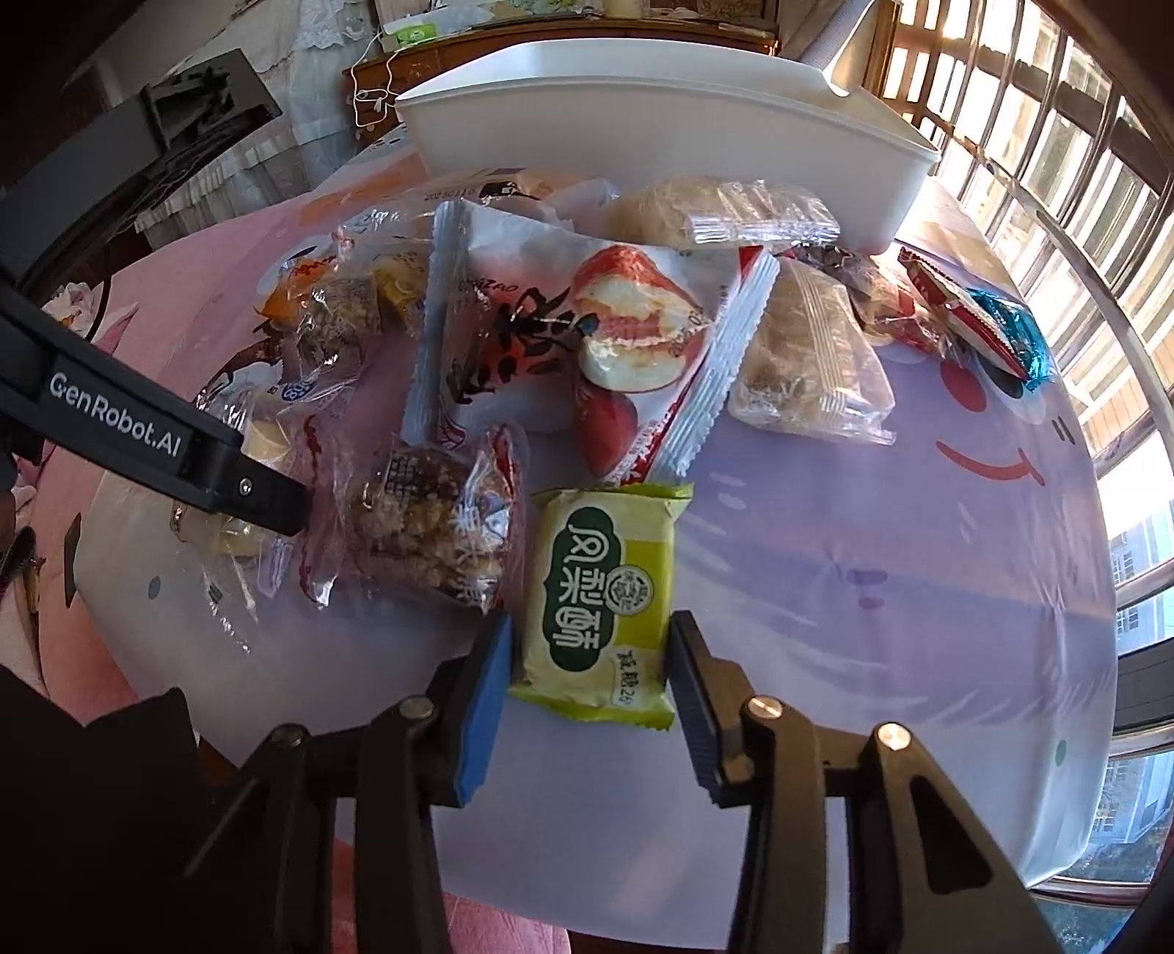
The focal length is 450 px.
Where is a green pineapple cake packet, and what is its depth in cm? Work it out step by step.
Position in the image: (601, 602)
Edge pixels: (591, 720), (611, 488)
Size in the image = √((611 − 591)² + (720 − 488)²) = 233 px
Real size ≈ 6.5 cm
Distance from the camera = focal length × real size ÷ size in the image = 450 × 6.5 ÷ 233 = 12.6 cm
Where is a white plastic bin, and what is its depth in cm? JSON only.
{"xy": [660, 133], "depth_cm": 16.8}
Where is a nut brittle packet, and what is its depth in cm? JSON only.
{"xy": [433, 529], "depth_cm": 11.1}
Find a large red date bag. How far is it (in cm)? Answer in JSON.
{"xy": [580, 360], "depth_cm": 10.2}
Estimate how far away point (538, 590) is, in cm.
11.7
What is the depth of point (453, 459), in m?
0.121
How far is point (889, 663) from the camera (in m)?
0.117
